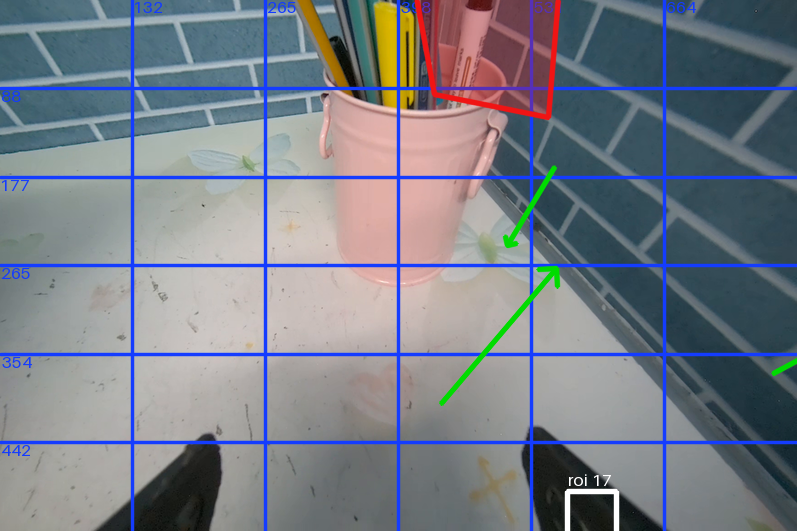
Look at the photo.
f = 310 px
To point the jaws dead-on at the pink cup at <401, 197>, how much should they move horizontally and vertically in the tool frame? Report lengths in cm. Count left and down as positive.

[-1.9, -4.4]

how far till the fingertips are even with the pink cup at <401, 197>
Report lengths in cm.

10.7

